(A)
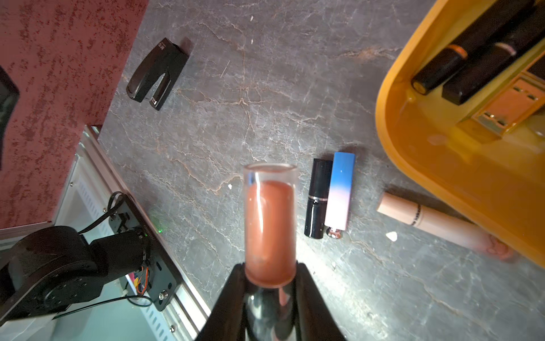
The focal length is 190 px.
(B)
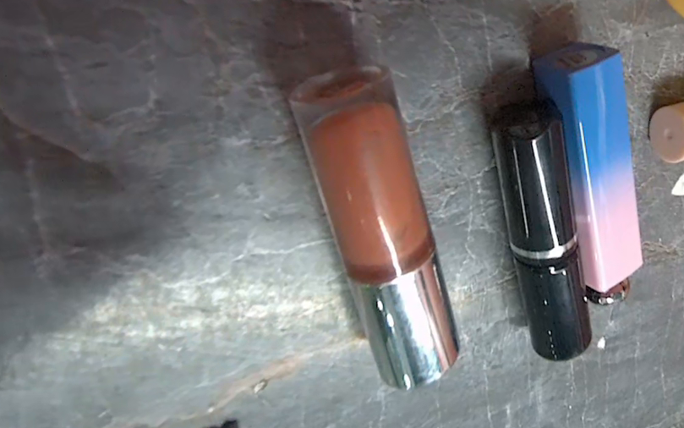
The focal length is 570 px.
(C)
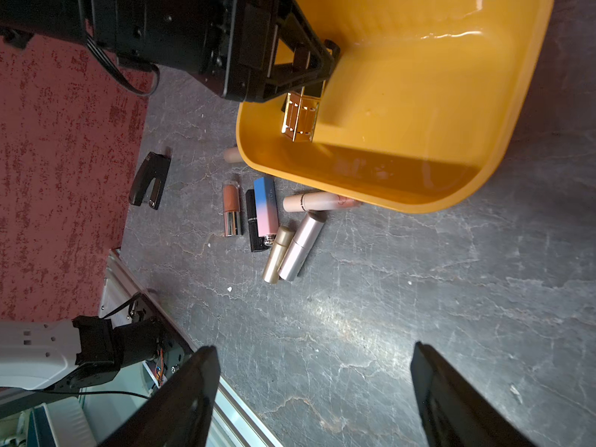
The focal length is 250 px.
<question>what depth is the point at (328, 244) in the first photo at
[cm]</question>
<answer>20.6 centimeters</answer>
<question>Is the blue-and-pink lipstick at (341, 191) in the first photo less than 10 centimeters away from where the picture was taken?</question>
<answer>nope</answer>
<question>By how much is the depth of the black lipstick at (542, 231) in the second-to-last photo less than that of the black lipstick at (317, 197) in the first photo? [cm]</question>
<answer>4.0 centimeters</answer>
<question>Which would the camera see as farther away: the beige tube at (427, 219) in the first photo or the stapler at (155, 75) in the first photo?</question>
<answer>the stapler</answer>
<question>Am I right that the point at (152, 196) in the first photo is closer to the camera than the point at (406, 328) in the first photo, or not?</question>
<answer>nope</answer>
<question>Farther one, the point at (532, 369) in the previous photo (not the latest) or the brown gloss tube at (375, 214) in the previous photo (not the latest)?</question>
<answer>the point at (532, 369) in the previous photo (not the latest)</answer>
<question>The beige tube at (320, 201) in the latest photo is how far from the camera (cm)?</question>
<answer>26.7 centimeters</answer>
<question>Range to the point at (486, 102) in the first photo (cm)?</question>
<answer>13.9 centimeters</answer>
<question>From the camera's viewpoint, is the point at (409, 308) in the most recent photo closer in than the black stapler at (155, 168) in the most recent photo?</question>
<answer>yep</answer>
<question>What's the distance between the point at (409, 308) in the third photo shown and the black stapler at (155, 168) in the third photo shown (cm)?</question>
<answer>49.2 centimeters</answer>
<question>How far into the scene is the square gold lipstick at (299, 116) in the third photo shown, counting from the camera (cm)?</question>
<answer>23.0 centimeters</answer>
